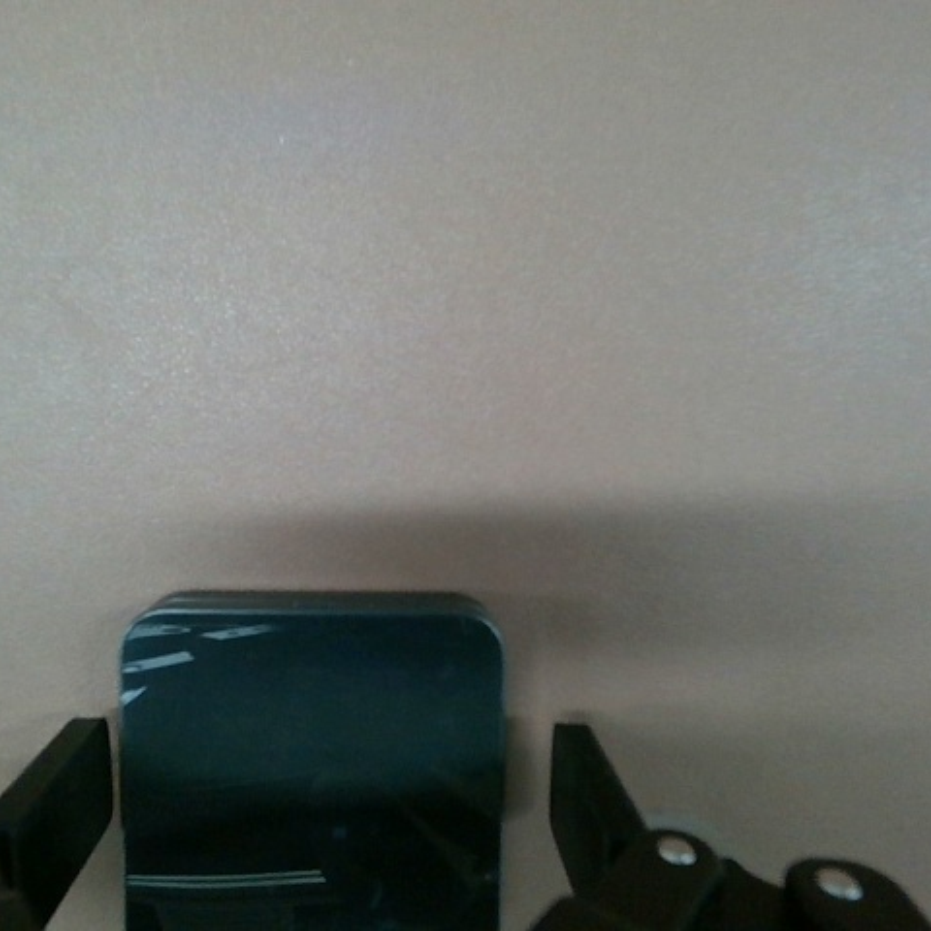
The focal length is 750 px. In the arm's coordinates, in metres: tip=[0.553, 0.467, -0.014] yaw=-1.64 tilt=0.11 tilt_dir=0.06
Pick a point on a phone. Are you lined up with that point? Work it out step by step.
Phone: at (313, 765)
Spot straight below the gripper: (337, 741)
Gap right in the image ≈ -0.002 m
Gap up in the image ≈ 0.004 m
Image right, in the arm's axes = (cos(yaw), sin(yaw)) = (cos(-1.64), sin(-1.64)) = (-0.069, -0.998)
Image up, in the arm's axes = (-sin(yaw), cos(yaw)) = (0.998, -0.069)
Move = gap right × image right + gap up × image up = -0.002 × (-0.069, -0.998) + 0.004 × (0.998, -0.069) = (0.004, 0.002) m
New position = tip + move = (0.553, 0.467) + (0.004, 0.002) = (0.557, 0.469) m
Length of the move = √(0.004² + 0.002²) = 0.004 m
Lined up (within 0.02 m)? 0.004 < 0.02, so yes
